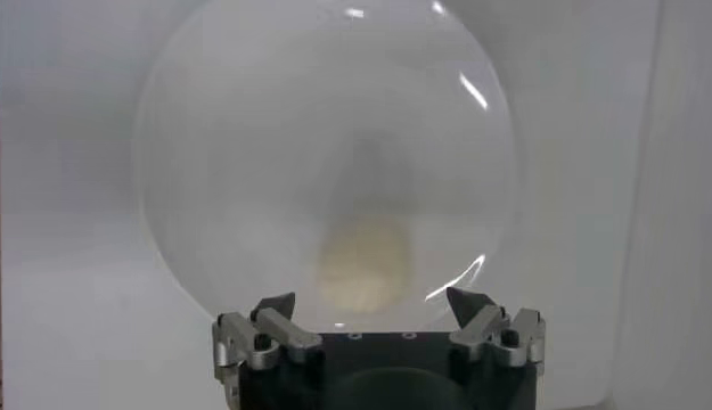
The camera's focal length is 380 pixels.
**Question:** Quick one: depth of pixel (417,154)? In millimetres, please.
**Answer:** 341 mm

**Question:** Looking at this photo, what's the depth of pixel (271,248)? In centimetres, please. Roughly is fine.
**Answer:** 31 cm

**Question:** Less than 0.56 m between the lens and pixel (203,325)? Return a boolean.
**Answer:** true

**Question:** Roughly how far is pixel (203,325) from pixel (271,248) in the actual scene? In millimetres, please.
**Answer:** 85 mm

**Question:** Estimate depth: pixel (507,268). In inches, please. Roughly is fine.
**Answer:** 15 in

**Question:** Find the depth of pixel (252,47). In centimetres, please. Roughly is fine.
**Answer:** 29 cm

